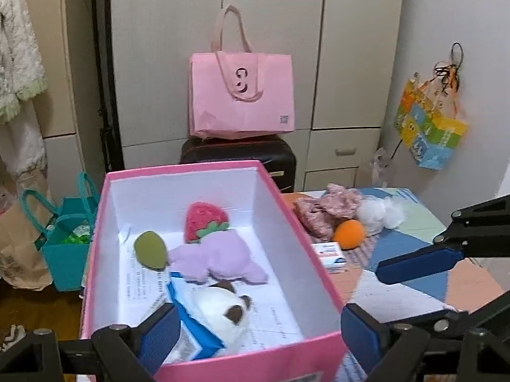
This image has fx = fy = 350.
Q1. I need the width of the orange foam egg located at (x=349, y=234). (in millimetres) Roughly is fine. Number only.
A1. 44

